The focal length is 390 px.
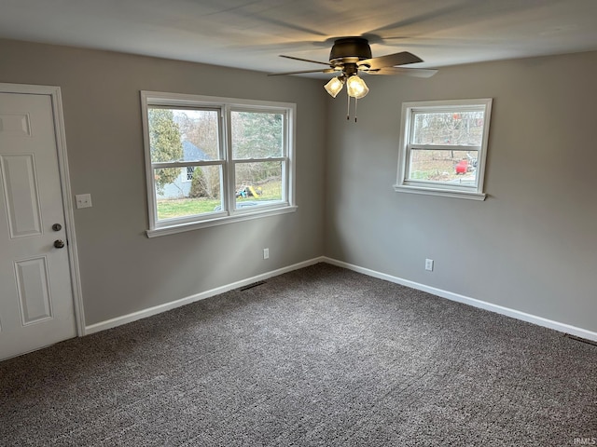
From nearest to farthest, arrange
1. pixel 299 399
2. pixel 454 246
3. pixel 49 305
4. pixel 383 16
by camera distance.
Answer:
pixel 383 16, pixel 299 399, pixel 49 305, pixel 454 246

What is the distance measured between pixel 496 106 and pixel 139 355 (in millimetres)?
3706

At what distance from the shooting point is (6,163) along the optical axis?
2.80m

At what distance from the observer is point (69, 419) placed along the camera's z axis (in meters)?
2.37

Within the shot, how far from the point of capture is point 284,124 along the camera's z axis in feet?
15.2

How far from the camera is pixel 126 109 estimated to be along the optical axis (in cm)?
329

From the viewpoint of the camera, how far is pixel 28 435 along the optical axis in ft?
7.37

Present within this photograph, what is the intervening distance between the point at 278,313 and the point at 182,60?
2490 millimetres

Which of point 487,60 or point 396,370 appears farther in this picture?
point 487,60

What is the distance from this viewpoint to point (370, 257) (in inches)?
189

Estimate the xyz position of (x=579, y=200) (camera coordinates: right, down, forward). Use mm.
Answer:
(2311, -188, 3234)

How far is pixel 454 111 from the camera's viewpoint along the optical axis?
3893 mm

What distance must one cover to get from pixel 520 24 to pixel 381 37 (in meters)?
0.78

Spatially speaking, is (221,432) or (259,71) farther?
(259,71)

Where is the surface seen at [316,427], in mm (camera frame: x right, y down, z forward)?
(107, 1202, 2311)

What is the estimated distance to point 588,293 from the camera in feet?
10.8

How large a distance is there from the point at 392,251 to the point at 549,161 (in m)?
1.82

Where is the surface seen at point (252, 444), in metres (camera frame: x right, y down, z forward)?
(-0.26, 1.23, 2.18)

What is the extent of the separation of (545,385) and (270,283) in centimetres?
277

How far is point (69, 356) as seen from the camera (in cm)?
303

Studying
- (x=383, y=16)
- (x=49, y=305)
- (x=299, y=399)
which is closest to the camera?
(x=383, y=16)

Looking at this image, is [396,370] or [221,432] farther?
[396,370]

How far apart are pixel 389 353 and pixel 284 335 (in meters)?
0.89
